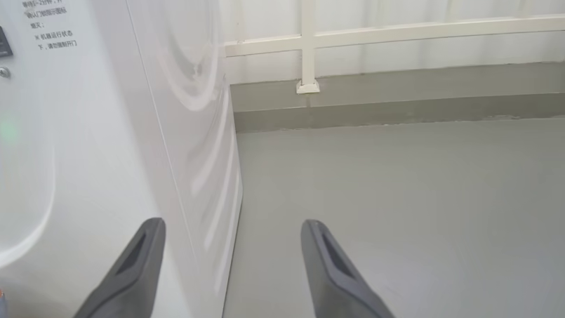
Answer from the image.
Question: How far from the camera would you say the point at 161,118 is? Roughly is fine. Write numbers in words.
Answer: Three hundred eleven millimetres.

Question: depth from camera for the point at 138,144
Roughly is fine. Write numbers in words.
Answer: Two hundred sixty-four millimetres.

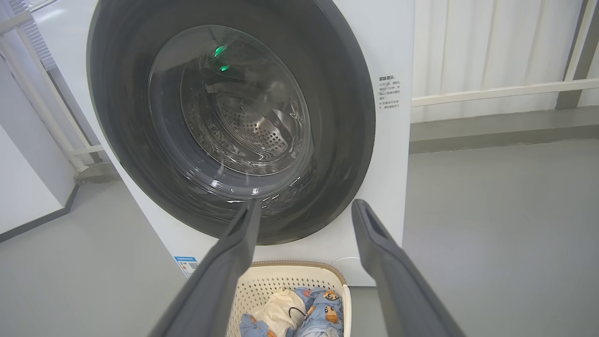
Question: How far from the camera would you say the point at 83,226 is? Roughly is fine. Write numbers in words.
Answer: One thousand one hundred fifty-one millimetres.

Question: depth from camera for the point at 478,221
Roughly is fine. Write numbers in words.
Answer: Seven hundred eleven millimetres.

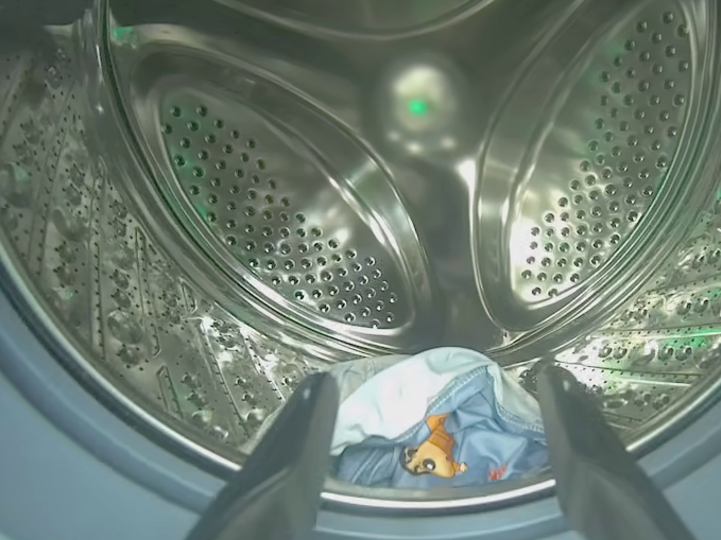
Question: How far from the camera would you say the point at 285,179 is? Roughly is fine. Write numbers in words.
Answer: Four hundred seventy-seven millimetres.

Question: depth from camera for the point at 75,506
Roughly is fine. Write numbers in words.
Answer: One hundred eighty millimetres.

